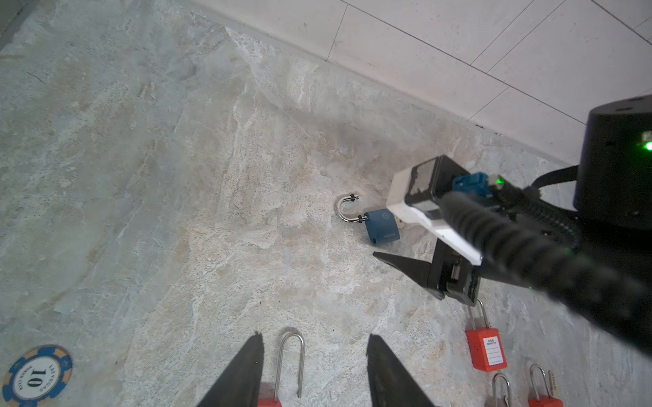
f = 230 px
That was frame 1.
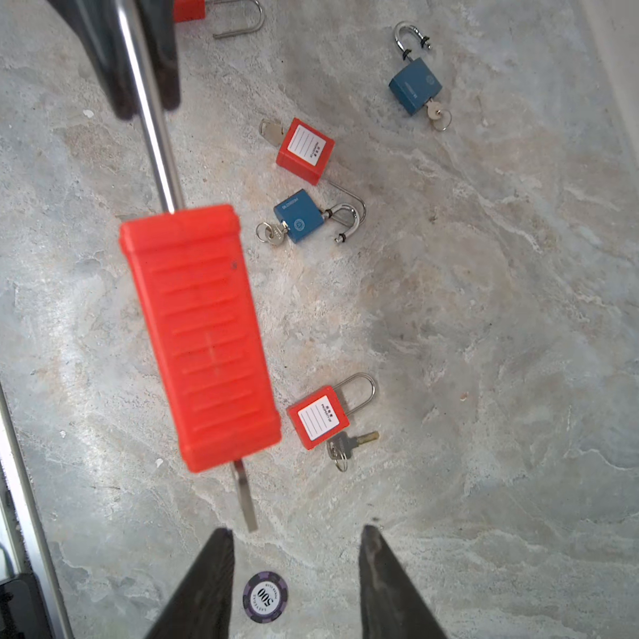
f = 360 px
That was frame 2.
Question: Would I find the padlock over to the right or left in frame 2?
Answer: Left.

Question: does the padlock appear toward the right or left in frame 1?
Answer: Right.

